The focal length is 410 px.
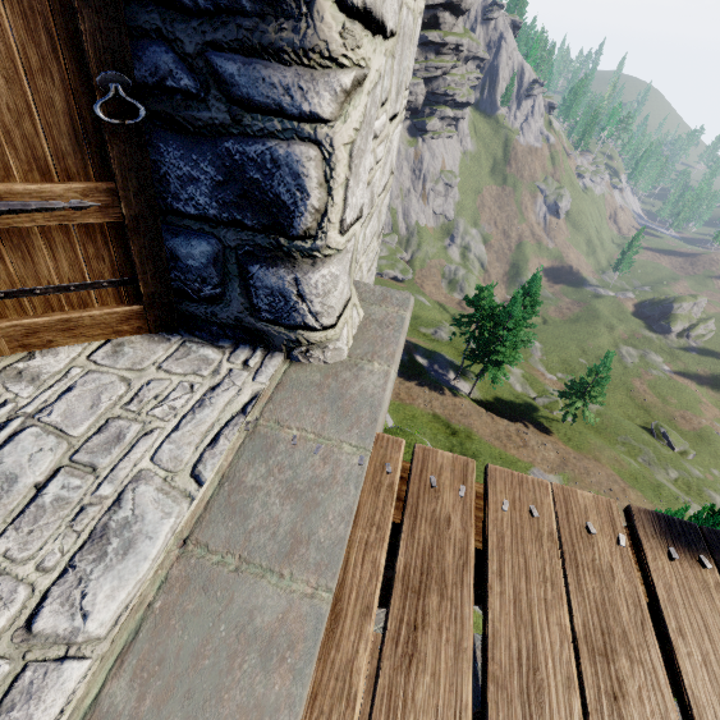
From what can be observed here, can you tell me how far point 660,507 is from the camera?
1598 inches

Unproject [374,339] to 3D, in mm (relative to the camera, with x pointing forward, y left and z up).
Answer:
(2221, -72, 115)

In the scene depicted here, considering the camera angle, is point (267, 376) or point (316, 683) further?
point (267, 376)

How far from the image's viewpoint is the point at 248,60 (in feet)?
4.01

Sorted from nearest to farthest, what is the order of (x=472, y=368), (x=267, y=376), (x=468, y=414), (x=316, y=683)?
1. (x=316, y=683)
2. (x=267, y=376)
3. (x=468, y=414)
4. (x=472, y=368)

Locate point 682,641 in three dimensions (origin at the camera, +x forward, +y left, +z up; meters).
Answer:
(1.33, -0.98, -0.85)

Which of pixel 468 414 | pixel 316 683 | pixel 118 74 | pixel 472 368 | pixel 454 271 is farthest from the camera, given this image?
pixel 454 271

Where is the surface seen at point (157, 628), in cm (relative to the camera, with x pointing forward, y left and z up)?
(113, 55, -73)

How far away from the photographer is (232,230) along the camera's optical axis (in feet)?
5.28

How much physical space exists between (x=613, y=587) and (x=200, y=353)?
6.04 ft

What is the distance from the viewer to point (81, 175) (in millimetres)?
1450

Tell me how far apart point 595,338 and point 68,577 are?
269 feet

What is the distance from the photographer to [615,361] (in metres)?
67.6

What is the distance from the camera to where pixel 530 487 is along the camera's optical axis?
1.66 meters

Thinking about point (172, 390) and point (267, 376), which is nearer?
point (172, 390)

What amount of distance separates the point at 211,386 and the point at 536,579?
1412mm

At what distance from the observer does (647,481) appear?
43770 mm

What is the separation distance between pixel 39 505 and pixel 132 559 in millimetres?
381

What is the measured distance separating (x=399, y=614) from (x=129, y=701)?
72cm

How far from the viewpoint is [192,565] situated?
49.4 inches

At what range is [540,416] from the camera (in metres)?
47.7

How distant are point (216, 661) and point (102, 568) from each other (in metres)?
0.42

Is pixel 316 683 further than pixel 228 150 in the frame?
No
